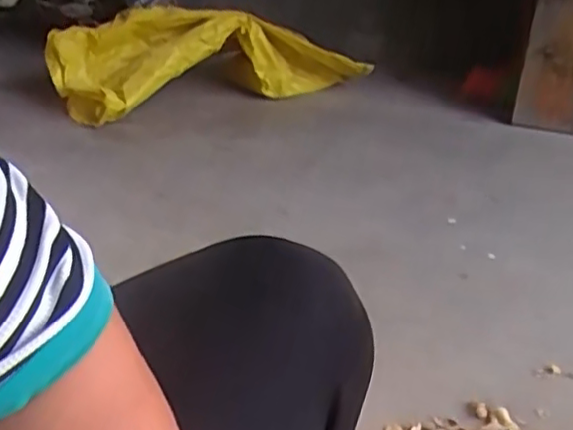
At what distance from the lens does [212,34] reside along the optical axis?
1.733 meters

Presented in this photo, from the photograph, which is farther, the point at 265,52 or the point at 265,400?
the point at 265,52

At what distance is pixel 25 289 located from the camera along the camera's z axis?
0.758 feet

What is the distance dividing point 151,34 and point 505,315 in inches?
47.51

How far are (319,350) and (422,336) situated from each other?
653mm

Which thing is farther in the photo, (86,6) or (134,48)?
(86,6)

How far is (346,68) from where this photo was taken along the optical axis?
1.771 meters

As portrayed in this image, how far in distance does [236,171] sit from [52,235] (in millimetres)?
1313

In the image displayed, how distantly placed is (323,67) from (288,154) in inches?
16.85

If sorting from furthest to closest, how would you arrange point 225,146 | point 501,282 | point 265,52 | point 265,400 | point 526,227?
point 265,52, point 225,146, point 526,227, point 501,282, point 265,400

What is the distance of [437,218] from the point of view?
1249 mm

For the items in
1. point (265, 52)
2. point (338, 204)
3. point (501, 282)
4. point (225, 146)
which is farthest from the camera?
point (265, 52)

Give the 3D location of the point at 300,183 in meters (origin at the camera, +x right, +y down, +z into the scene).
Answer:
(0.033, -0.071, 1.436)

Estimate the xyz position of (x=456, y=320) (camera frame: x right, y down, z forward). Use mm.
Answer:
(260, 161, 966)

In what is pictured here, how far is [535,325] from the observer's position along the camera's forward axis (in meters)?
0.915

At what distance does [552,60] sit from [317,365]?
1186mm

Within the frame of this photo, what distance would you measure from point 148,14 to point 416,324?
1.136 meters

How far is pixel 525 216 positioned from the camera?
45.44 inches

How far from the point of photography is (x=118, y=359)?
0.869ft

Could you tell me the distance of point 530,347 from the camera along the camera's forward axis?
882 mm

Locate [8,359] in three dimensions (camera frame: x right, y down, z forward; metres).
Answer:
(-0.099, 0.052, 0.224)

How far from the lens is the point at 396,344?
947 mm

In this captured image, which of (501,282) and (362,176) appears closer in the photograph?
(501,282)
